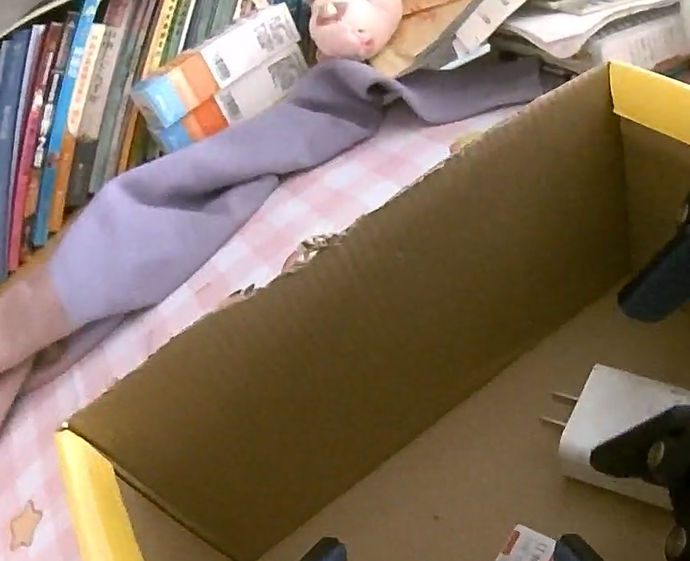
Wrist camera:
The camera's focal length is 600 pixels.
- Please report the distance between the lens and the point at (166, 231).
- 44.2 cm
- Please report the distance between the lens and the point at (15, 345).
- 40.0 cm
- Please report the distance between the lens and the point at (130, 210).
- 44.1 cm
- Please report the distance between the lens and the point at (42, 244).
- 53.4 cm
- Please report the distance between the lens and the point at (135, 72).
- 51.3 cm
